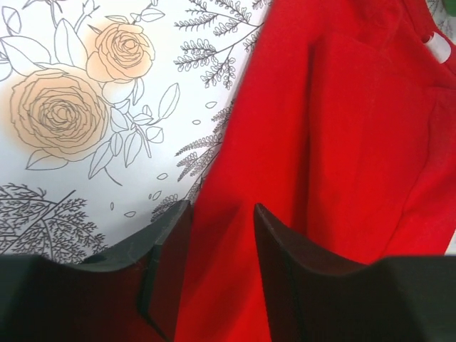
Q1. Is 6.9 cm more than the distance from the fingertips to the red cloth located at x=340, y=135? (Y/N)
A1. N

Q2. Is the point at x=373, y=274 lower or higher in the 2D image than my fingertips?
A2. lower

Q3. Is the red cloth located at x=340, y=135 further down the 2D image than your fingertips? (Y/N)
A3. N

